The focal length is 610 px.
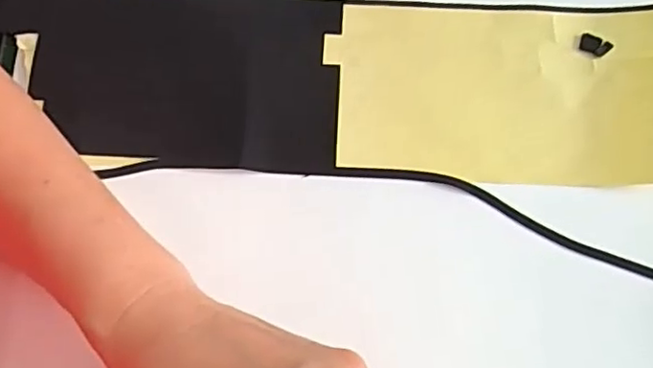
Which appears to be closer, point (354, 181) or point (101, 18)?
point (354, 181)

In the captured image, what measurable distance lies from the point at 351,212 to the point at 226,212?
0.213 ft

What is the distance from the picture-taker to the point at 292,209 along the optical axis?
317mm

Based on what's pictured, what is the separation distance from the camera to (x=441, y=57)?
34.3 centimetres

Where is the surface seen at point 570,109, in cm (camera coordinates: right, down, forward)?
(13.3, -4.0, 33.5)

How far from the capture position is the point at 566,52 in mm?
347

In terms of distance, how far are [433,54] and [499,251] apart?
115mm

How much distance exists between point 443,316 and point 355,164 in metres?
0.09

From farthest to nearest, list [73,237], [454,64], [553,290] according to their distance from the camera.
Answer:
1. [454,64]
2. [553,290]
3. [73,237]

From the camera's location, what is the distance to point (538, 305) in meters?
0.31

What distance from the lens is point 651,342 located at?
0.30 m

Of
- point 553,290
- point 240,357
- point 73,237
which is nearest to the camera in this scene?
point 240,357

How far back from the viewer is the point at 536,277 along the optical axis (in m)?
0.31

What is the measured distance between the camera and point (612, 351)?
0.30 metres

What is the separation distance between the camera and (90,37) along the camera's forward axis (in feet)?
1.22

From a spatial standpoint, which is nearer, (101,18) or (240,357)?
(240,357)

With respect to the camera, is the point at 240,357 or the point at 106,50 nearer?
the point at 240,357

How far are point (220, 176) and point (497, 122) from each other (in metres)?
0.15

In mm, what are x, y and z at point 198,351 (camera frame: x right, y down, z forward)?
(-44, 58, 213)

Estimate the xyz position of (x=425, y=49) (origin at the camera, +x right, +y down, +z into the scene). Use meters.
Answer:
(0.056, -0.076, 0.346)

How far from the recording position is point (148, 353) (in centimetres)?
21.4

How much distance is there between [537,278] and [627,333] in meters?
0.05

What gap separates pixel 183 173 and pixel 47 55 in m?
0.13
